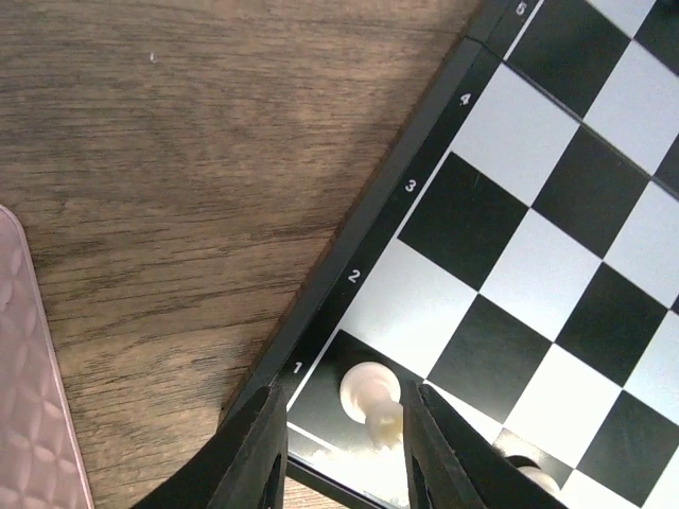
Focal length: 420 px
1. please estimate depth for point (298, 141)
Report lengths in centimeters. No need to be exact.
I'd say 13 centimeters.
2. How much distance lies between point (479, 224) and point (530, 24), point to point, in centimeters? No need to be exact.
It's about 6 centimeters.
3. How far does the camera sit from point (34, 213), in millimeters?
Roughly 123 millimeters.
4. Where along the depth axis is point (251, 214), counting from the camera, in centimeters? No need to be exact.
I'd estimate 13 centimeters.
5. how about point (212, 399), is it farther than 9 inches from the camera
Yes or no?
No
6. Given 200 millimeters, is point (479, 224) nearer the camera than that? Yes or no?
Yes
